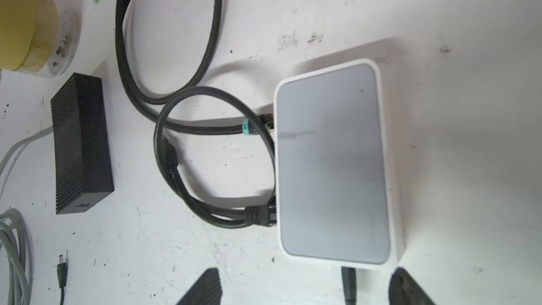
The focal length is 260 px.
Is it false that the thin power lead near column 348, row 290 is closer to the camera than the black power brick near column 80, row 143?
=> no
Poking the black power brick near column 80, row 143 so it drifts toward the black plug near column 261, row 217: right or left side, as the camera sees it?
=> left
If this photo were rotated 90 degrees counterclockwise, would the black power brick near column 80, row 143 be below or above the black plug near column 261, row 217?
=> below
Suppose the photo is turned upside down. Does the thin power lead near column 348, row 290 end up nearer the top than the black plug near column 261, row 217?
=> yes
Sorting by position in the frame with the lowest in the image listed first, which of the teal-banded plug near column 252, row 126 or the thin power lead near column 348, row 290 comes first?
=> the thin power lead
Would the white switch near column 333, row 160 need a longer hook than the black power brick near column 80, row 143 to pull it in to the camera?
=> no
